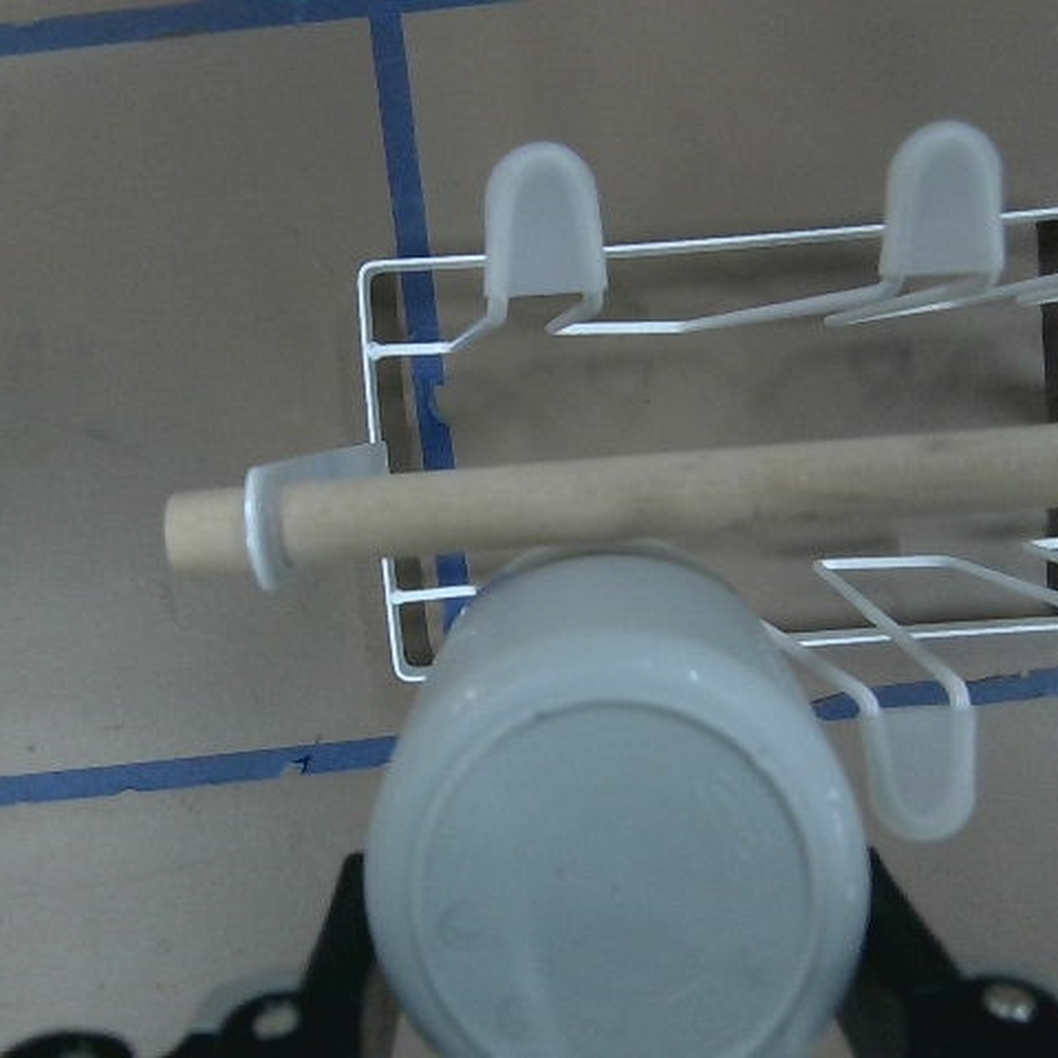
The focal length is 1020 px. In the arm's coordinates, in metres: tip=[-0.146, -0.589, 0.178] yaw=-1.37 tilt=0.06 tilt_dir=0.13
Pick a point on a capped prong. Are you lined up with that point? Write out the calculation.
Capped prong: at (915, 772)
Spot straight below the gripper: (608, 905)
Error right in the image ≈ 0.056 m
Error up in the image ≈ 0.014 m
Image right, in the arm's axes = (cos(yaw), sin(yaw)) = (cos(-1.37), sin(-1.37)) = (0.199, -0.980)
Image up, in the arm's axes = (-sin(yaw), cos(yaw)) = (0.980, 0.199)
Move = error right × image right + error up × image up = 0.056 × (0.199, -0.980) + 0.014 × (0.980, 0.199) = (0.025, -0.052) m
Target = tip + move = (-0.146, -0.589) + (0.025, -0.052) = (-0.121, -0.641) m
Distance to move = √(0.025² + (-0.052)²) = 0.058 m
Lined up (within 0.02 m)? 0.058 ≥ 0.02, so no
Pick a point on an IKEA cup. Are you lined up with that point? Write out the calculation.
IKEA cup: at (616, 818)
Spot straight below the gripper: (608, 905)
Error right in the image ≈ -0.001 m
Error up in the image ≈ 0.022 m
Image right, in the arm's axes = (cos(yaw), sin(yaw)) = (cos(-1.37), sin(-1.37)) = (0.199, -0.980)
Image up, in the arm's axes = (-sin(yaw), cos(yaw)) = (0.980, 0.199)
Move = error right × image right + error up × image up = -0.001 × (0.199, -0.980) + 0.022 × (0.980, 0.199) = (0.021, 0.005) m
Target = tip + move = (-0.146, -0.589) + (0.021, 0.005) = (-0.125, -0.584) m
Distance to move = √(0.021² + 0.005²) = 0.022 m
Lined up (within 0.02 m)? 0.022 ≥ 0.02, so no
